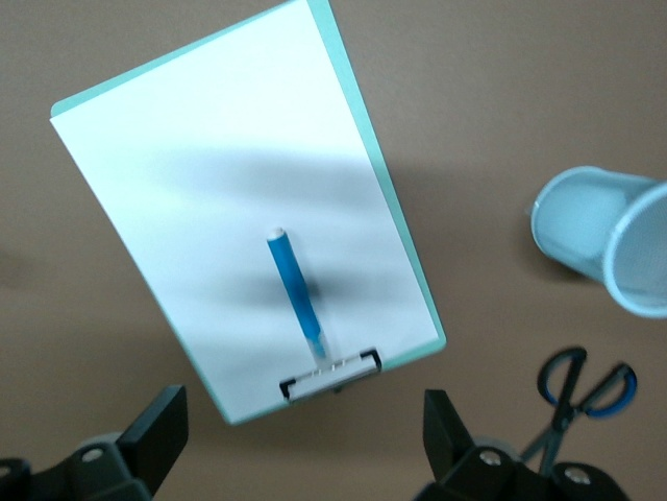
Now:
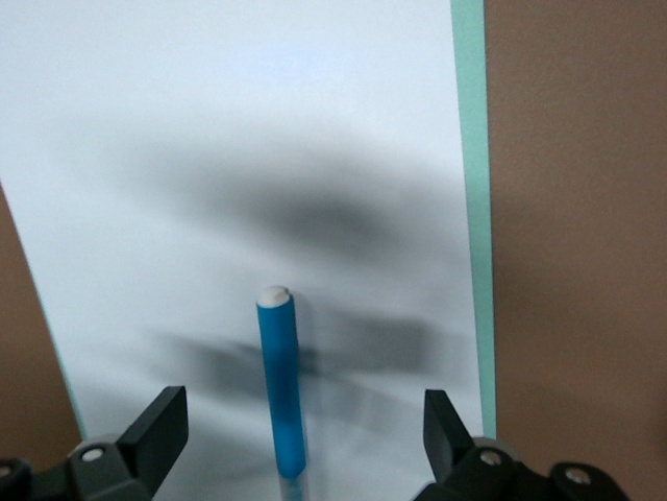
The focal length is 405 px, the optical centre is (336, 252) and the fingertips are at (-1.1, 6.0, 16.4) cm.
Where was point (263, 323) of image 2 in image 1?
[273, 250]
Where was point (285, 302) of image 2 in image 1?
[282, 235]
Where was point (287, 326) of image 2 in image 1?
[287, 249]
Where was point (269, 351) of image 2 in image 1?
[281, 265]
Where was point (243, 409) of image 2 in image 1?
[279, 313]
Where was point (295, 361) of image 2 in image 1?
[298, 270]
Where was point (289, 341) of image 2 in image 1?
[291, 258]
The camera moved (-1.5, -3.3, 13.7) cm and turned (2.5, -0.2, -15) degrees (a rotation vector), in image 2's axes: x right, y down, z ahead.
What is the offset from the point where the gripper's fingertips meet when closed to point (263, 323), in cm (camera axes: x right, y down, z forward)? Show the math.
Match in image 1: (273, 250)
Lens distortion: small
Corrected for the turn = (273, 250) rotated by (-2.5, 0.2, 15) degrees = (275, 251)
Shift in y = 251 - 323 = -72 px
Pixels from centre = 251 - 252 = -1 px
Depth = (focal length * move down - pixels from centre * move ahead) / shift = (405 * (-3.3) - (-1) * 13.7) / (-72) = (-1336.5 - (-13.7)) / (-72) = -1322.8 / (-72) = 18.4 cm
Right of the camera = (x - centre x) * depth / focal length = (263 - 336) * 18.4 / 405 = -3.3 cm
Down from the camera = (y - centre y) * depth / focal length = (323 - 252) * 18.4 / 405 = 3.2 cm
Offset = (right, down, depth) - fingertips = (-3.3, 3.2, 18.4) - (-1.1, 6.0, 16.4) = (-2.2, -2.8, 2.0) cm
Is that point where the fingertips would close? no
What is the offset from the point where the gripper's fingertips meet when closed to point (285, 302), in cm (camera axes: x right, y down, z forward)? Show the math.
Match in image 1: (282, 235)
Lens distortion: small
Corrected for the turn = (282, 235) rotated by (-2.5, 0.2, 15) degrees = (287, 239)
Shift in y = 239 - 302 = -63 px
Pixels from centre = 239 - 252 = -13 px
Depth = (focal length * move down - pixels from centre * move ahead) / shift = (405 * (-3.3) - (-13) * 13.7) / (-63) = (-1336.5 - (-178.1)) / (-63) = -1158.4 / (-63) = 18.4 cm
Right of the camera = (x - centre x) * depth / focal length = (285 - 336) * 18.4 / 405 = -2.3 cm
Down from the camera = (y - centre y) * depth / focal length = (302 - 252) * 18.4 / 405 = 2.3 cm
Offset = (right, down, depth) - fingertips = (-2.3, 2.3, 18.4) - (-1.1, 6.0, 16.4) = (-1.2, -3.7, 2.0) cm
Is that point where the fingertips would close? no
